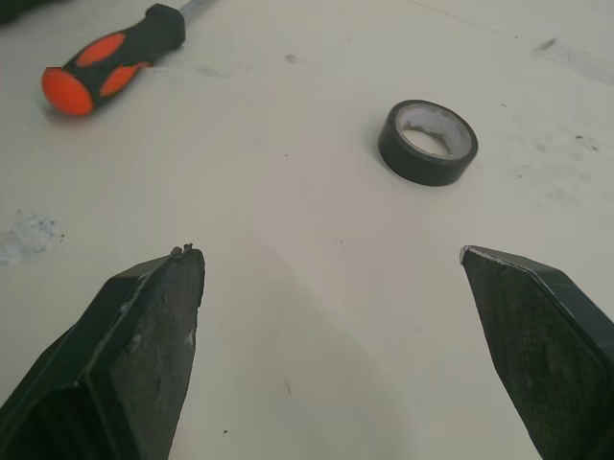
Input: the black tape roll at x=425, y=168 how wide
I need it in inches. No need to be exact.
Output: About 2 inches
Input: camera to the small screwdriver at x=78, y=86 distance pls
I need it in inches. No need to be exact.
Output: About 7 inches
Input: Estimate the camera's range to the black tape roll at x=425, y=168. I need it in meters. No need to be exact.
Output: About 0.19 meters
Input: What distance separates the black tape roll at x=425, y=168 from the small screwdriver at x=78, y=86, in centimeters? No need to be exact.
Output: About 17 centimeters
